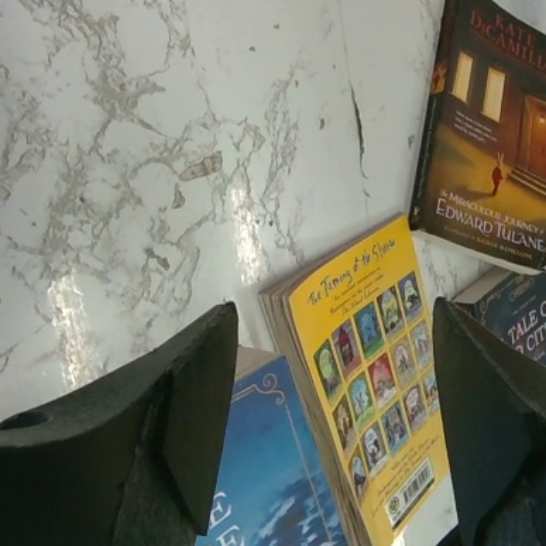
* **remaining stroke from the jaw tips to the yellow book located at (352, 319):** 97 mm.
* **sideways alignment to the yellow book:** Right 9 mm.
